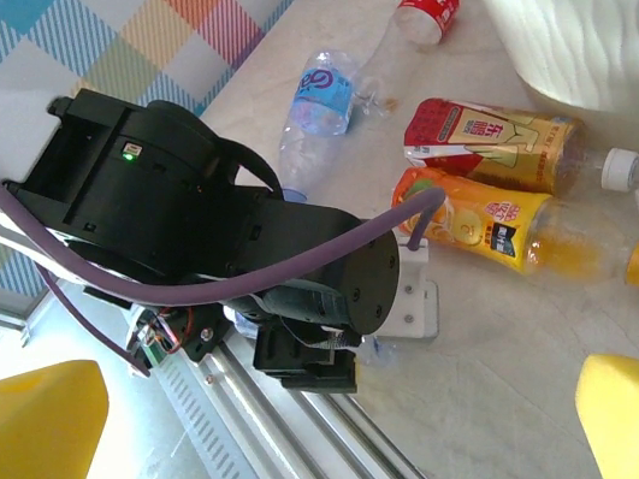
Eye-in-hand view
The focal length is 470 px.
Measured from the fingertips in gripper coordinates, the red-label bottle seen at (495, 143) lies 12.6 cm right, 5.0 cm down and 29.0 cm forward.
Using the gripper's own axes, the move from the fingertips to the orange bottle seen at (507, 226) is 12.3 cm right, 9.3 cm down and 23.2 cm forward.
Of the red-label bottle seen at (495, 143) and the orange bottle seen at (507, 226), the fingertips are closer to the orange bottle.
